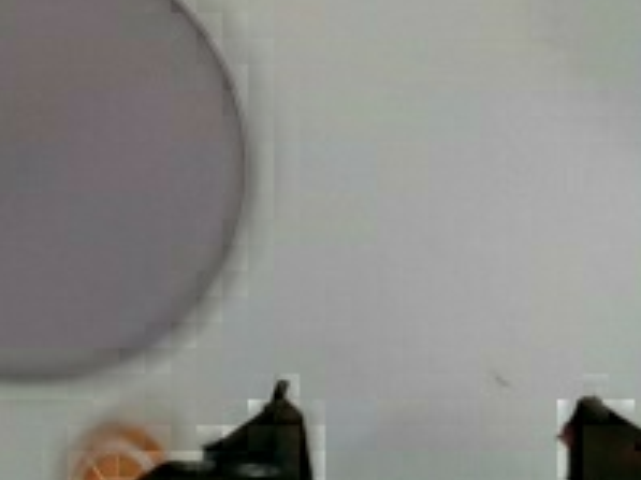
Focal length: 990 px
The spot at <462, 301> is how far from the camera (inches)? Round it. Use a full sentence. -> The spot at <462, 301> is at a depth of 23 inches.
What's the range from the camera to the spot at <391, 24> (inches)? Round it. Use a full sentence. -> From the lens, the spot at <391, 24> is about 23 inches away.
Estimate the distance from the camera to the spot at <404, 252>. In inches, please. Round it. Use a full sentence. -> From the viewpoint of this photo, the spot at <404, 252> is 23 inches away.
